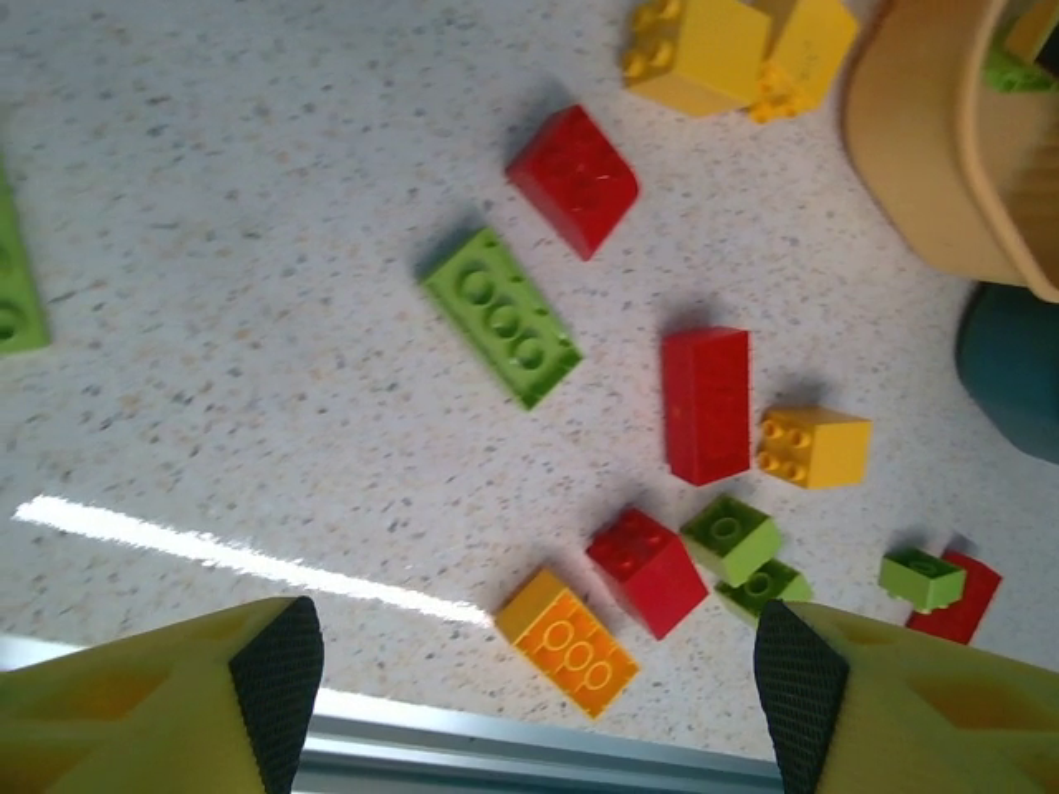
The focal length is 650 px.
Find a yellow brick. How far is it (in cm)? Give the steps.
Position in the image: (814, 447)
Opposite edges: (761, 441), (868, 454)
Apparent size = √((868 - 761)² + (454 - 441)²) = 108 px
True size ≈ 5.0 cm
Distance = focal length × true size / apparent size = 650 × 5.0 / 108 = 30.1 cm
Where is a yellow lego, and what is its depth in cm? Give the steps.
Position in the image: (541, 621)
Opposite edges: (542, 669), (594, 617)
Apparent size = √((594 - 542)² + (669 - 617)²) = 74 px
True size ≈ 3.0 cm
Distance = focal length × true size / apparent size = 650 × 3.0 / 74 = 26.4 cm
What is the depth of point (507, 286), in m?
0.234
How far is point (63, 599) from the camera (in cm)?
20.1
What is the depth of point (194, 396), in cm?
20.5
